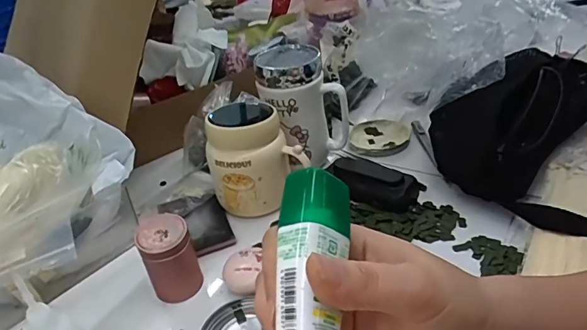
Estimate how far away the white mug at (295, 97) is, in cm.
53.4
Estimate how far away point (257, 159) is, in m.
0.45
